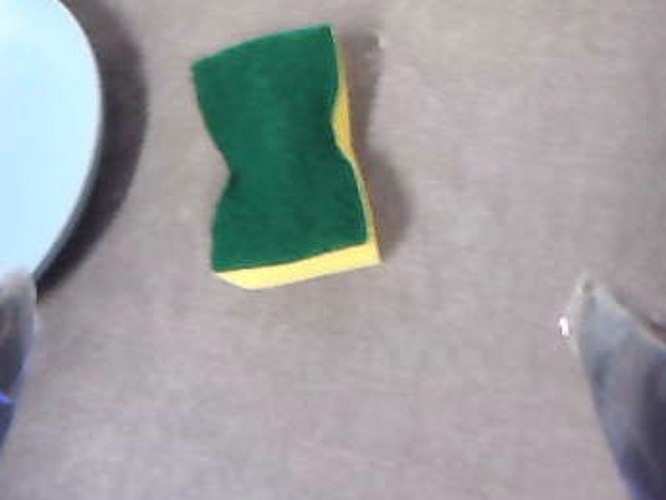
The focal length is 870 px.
**Does the extended centerline of the gripper come within 3cm of the sponge?
Options: Yes | No**
No

**If we only count the gripper's forward direction, how far is the sponge from the fingertips?
Options: 5.1cm | 18.9cm | 9.8cm**
18.9cm

